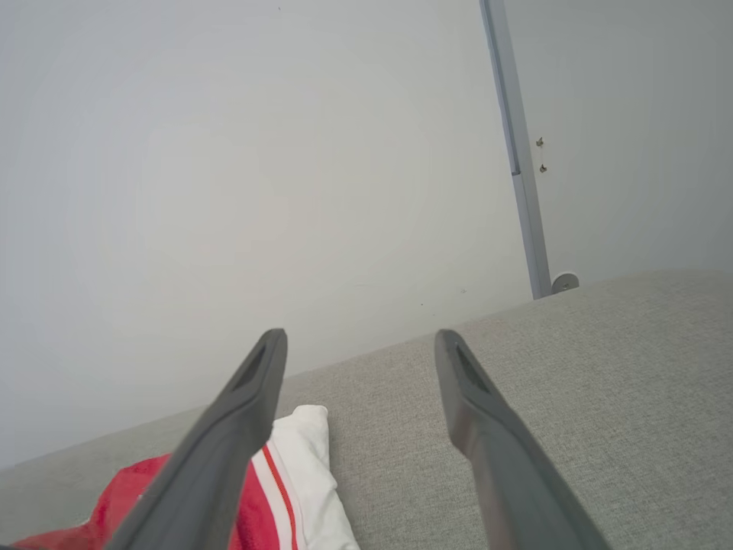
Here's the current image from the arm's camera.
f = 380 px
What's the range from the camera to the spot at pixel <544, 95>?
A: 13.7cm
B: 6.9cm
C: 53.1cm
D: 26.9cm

C

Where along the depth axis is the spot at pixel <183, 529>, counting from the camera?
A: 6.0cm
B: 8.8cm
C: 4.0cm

A

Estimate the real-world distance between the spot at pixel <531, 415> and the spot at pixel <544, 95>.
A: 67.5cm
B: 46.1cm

B

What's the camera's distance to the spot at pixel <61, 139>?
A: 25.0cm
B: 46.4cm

B

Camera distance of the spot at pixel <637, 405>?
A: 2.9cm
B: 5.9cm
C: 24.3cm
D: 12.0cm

C

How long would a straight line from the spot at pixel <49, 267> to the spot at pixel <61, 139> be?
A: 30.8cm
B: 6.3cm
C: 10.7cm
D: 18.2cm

D

